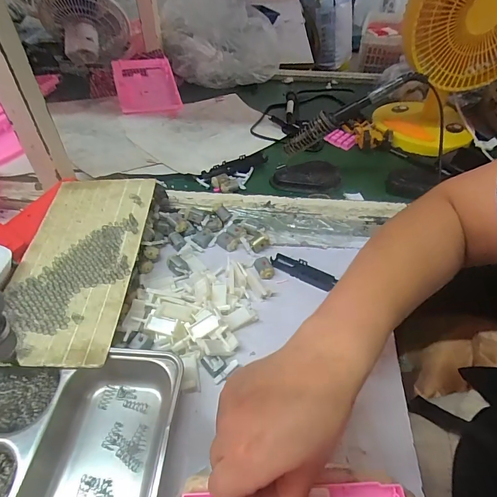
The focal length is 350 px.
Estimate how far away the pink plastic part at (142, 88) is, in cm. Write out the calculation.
Endpoints: (115, 85), (176, 85)
True size ≈ 13.9 cm
Apparent size = 176 - 115 = 61 px
Depth = focal length · true size / apparent size = 350 · 13.9 / 61 = 79.8 cm
